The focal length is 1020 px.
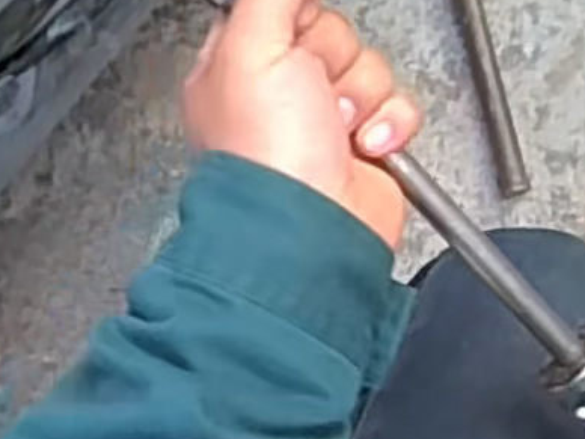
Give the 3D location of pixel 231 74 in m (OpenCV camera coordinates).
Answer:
(-0.019, -0.049, 0.370)

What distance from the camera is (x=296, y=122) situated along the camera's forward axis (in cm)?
35.8

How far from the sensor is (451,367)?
52.5 centimetres

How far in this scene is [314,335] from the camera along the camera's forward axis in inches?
14.15

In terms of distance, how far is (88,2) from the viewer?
49.3cm

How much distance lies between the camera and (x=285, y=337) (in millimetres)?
351

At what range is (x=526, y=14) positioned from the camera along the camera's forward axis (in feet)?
2.573

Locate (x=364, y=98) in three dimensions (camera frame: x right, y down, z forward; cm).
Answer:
(2.9, -4.6, 40.4)

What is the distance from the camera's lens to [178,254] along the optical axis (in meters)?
0.359

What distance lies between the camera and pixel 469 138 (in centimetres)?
78.4

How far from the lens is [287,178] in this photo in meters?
0.358

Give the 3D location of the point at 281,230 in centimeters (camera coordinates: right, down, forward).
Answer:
(-0.3, 0.4, 35.4)

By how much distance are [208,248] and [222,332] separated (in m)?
0.031
